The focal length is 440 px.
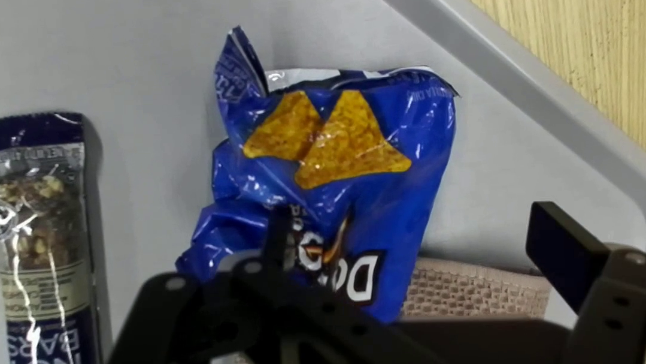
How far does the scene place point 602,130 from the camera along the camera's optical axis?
0.749 feet

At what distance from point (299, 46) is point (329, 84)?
0.119ft

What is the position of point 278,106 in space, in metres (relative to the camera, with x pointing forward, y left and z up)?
(0.165, 0.017, 0.029)

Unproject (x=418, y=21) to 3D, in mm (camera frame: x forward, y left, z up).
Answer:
(213, -47, 79)

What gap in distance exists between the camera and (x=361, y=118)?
17.4cm

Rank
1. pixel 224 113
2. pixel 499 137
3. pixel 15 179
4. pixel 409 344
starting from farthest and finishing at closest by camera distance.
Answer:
pixel 499 137
pixel 15 179
pixel 224 113
pixel 409 344

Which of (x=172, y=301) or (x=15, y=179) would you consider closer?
(x=172, y=301)

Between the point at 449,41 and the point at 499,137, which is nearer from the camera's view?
the point at 449,41

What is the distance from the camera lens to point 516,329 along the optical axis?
0.09 metres

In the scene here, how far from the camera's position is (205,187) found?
0.712ft

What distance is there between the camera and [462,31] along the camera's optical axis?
0.684ft

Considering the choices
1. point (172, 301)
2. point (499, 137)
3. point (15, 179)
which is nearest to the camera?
point (172, 301)

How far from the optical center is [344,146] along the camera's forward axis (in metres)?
0.17

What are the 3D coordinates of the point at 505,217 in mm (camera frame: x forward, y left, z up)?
(248, -104, -20)

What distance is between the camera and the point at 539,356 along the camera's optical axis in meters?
0.08

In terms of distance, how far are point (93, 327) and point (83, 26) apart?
14.1 cm

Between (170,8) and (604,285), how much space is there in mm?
194

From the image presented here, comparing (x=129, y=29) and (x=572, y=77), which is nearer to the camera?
(x=129, y=29)

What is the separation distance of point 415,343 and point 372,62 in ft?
0.54

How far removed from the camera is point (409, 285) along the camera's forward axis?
0.23m

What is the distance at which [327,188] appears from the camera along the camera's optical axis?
163 millimetres

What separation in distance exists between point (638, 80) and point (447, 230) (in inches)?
5.47

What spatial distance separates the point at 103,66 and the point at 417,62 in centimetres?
14.9
